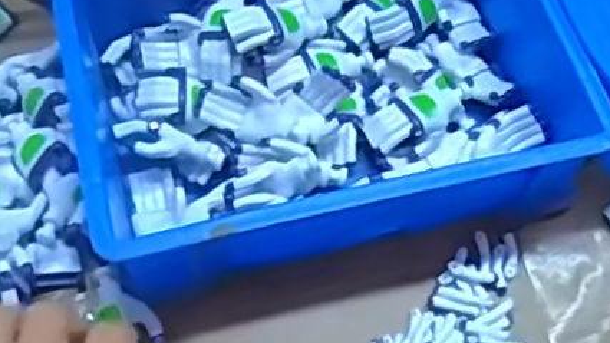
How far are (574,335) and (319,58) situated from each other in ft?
0.64

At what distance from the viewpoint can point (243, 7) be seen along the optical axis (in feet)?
1.55

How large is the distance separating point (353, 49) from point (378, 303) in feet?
0.47

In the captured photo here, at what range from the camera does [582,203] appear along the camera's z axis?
47.9 centimetres

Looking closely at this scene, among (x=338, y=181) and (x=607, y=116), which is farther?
(x=338, y=181)

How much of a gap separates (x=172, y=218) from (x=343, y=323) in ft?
0.33

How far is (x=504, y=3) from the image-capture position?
0.50 m

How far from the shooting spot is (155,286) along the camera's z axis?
441 mm

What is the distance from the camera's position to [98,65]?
48.5 centimetres

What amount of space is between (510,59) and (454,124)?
5.3 centimetres

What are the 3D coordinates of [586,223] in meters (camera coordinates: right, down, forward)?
(0.149, 0.027, 0.474)

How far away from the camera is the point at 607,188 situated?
477mm

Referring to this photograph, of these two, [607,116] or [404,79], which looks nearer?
[607,116]

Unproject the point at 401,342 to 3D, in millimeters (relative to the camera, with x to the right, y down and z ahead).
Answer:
(46, 83, 433)

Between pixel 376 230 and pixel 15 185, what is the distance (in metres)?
0.19

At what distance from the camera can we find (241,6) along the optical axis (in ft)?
1.56

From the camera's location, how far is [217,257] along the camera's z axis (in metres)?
0.45

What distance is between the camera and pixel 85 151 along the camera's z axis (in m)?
0.40

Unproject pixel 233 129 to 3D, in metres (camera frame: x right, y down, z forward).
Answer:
(-0.038, -0.022, 0.465)

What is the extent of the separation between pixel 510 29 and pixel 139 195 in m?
0.23
